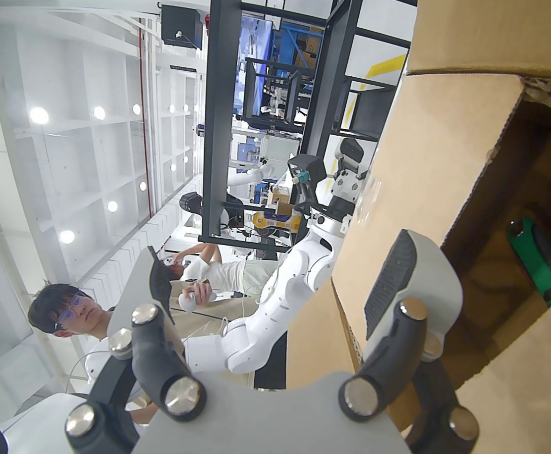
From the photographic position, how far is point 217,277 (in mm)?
1368

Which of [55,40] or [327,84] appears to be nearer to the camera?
[327,84]

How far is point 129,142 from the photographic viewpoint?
5.281m

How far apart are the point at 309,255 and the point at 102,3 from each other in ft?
13.772

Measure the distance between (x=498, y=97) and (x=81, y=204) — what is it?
544.9cm

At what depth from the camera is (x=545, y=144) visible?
0.205 meters

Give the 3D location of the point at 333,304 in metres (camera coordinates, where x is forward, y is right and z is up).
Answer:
(0.281, 0.067, -0.094)

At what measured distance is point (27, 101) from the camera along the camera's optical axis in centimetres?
313.2

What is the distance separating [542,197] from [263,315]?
1.482 feet

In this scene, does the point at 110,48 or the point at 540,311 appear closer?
the point at 540,311

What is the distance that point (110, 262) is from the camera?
4504mm

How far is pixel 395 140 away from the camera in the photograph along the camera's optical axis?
0.665ft

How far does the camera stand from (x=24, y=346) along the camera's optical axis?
3074 mm

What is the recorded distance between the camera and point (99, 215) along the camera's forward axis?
4.757 m

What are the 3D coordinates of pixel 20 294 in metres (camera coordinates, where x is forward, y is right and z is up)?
(3.141, -3.408, -0.910)

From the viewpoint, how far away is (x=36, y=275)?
3.224m

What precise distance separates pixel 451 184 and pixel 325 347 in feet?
0.677

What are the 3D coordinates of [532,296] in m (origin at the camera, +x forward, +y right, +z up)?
(0.203, 0.240, -0.066)

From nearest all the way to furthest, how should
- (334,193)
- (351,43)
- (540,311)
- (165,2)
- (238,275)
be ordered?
(540,311)
(334,193)
(351,43)
(238,275)
(165,2)

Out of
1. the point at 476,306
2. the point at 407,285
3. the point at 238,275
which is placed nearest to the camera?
the point at 407,285

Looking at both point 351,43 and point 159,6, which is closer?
point 351,43

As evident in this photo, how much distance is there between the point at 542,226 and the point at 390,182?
15.5 cm

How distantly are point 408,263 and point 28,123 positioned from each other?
4927 millimetres
